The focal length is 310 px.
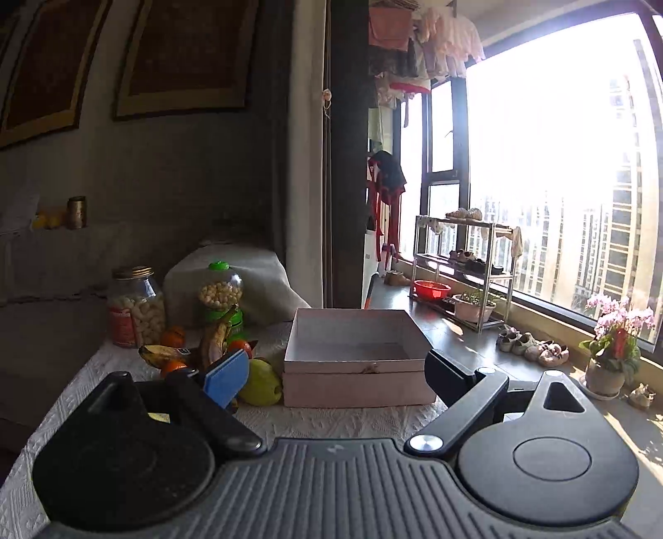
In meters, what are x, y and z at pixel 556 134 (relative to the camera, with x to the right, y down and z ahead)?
(1.569, -1.029, 1.589)

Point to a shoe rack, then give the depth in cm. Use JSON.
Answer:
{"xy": [468, 265], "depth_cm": 203.0}

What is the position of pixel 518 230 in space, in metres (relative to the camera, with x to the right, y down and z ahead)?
(1.249, -0.336, 1.827)

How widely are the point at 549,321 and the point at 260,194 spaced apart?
1869 mm

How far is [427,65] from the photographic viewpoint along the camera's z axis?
5.844 feet

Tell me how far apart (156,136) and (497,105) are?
8.171 ft

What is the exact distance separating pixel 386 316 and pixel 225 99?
1.255 metres

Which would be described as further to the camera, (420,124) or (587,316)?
(420,124)

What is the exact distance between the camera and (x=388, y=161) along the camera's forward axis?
1605mm

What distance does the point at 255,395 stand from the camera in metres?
0.346

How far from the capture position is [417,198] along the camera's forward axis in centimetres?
327.3

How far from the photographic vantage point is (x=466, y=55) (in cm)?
161.5

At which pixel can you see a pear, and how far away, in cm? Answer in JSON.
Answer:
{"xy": [261, 384], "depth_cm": 34.6}

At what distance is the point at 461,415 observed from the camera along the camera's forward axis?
67 millimetres

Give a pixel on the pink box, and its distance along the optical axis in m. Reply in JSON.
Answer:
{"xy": [356, 353], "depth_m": 0.510}

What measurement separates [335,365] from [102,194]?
4.604 ft

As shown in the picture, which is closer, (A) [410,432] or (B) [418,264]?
(A) [410,432]

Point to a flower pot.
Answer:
(609, 357)

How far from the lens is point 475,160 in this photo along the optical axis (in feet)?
7.847

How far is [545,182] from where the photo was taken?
1762 millimetres

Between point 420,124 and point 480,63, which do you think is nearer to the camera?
point 480,63
